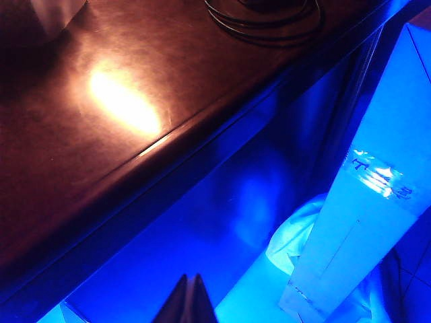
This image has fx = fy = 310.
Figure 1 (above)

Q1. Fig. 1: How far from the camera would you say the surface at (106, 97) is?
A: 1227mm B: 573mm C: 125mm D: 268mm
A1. D: 268mm

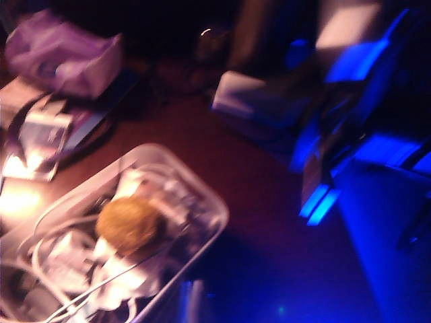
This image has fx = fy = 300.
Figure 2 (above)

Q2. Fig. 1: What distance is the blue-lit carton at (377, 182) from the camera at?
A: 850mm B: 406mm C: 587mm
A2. B: 406mm

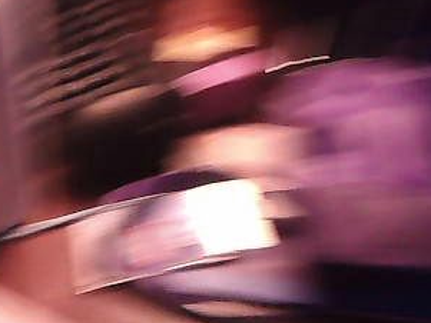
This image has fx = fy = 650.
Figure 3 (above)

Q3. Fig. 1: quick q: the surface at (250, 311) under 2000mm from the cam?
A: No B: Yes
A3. B: Yes

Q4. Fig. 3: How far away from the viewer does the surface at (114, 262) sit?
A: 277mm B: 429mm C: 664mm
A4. B: 429mm

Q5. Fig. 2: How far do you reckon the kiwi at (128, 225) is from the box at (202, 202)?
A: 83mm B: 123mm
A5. A: 83mm

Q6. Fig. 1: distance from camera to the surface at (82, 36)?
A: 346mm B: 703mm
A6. A: 346mm

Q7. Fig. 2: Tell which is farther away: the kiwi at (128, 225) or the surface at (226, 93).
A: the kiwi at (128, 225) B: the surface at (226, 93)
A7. B: the surface at (226, 93)

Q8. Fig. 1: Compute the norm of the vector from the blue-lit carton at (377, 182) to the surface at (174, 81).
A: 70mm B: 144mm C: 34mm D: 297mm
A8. D: 297mm

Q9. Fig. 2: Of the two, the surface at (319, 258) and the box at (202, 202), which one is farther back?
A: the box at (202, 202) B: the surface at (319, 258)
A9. B: the surface at (319, 258)

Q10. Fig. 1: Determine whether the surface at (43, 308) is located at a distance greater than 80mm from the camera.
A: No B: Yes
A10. B: Yes

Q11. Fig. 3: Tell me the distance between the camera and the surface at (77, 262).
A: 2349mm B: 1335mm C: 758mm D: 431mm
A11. D: 431mm

